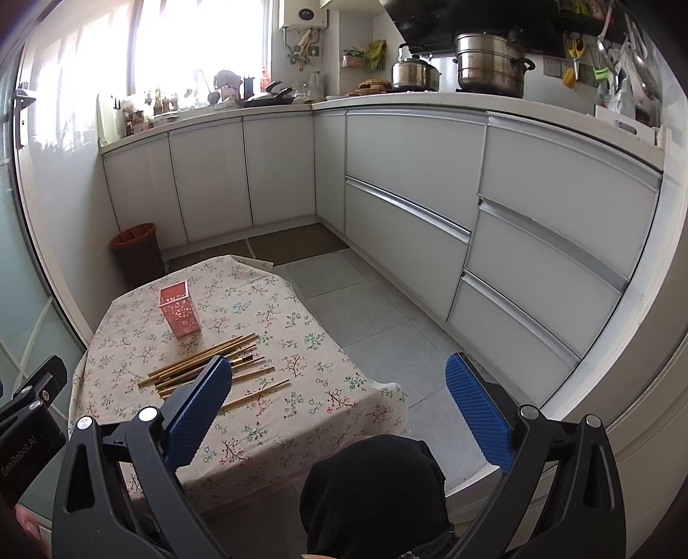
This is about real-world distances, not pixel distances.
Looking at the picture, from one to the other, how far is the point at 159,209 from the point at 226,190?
404 millimetres

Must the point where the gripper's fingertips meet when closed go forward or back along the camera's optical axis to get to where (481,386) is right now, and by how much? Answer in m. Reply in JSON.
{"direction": "back", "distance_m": 0.047}

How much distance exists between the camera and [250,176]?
1331 millimetres

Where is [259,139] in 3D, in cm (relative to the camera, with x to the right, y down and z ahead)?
(-43.4, -78.5, 123.5)

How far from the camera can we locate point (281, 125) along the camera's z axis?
4.082 ft

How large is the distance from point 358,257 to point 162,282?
942 mm

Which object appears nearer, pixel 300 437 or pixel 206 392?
pixel 206 392

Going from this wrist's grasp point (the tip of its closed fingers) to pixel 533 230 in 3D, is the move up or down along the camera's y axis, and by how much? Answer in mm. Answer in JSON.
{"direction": "up", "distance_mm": 157}

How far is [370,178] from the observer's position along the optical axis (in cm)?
101.2

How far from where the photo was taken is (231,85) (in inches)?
49.64

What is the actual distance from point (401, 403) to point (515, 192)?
0.517 m

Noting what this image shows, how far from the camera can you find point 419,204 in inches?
31.89

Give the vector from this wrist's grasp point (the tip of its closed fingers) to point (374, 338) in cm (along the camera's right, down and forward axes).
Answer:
(12.2, 15.1, 78.0)

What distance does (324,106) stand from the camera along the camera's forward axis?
1110mm

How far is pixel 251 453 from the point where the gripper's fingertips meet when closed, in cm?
34.1

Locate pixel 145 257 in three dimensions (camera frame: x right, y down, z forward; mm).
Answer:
(-931, -129, 1019)

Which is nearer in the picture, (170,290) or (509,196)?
(509,196)

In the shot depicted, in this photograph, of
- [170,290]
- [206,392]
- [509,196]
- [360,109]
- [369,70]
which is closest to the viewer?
[206,392]

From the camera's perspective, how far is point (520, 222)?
495 mm

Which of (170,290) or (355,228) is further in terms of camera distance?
(355,228)

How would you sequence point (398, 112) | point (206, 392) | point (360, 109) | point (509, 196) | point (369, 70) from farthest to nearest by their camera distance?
1. point (369, 70)
2. point (360, 109)
3. point (398, 112)
4. point (509, 196)
5. point (206, 392)

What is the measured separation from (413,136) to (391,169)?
17.2 cm

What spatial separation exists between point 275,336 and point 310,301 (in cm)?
52.0

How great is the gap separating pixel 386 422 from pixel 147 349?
1.845 ft

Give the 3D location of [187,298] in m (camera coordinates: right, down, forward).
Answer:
(-0.330, 0.031, 0.510)

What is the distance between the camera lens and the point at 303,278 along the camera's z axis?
1.206 m

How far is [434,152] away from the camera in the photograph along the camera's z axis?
0.666 metres
